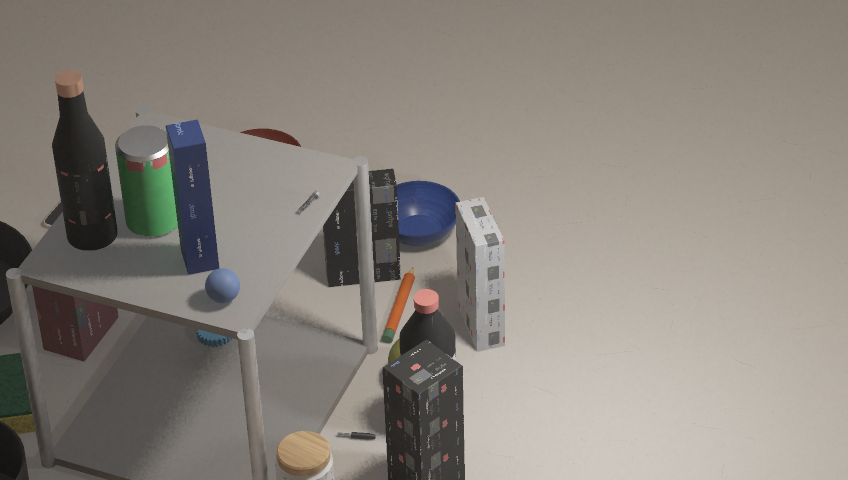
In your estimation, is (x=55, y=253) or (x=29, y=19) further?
(x=29, y=19)

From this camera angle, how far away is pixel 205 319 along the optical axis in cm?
268.1

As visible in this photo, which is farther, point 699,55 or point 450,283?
point 699,55

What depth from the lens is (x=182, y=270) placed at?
2745 millimetres

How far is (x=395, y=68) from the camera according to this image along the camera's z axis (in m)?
3.558

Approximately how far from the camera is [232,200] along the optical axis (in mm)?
2838

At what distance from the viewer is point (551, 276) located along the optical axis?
3195 millimetres

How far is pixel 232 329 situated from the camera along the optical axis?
8.750ft

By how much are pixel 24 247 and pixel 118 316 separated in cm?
17.2

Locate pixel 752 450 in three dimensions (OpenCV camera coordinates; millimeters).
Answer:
(408, 261, 2941)

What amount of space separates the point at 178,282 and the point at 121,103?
83.6 cm

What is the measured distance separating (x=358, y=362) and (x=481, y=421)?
0.611 ft

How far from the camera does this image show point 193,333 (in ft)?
10.204

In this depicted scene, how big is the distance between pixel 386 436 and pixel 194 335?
1.227 ft

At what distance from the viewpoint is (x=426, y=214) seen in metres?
3.291

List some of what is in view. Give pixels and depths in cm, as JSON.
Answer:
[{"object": "marker", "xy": [398, 306], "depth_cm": 313.5}]

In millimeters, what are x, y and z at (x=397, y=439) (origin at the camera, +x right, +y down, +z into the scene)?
(-32, 239, 2840)
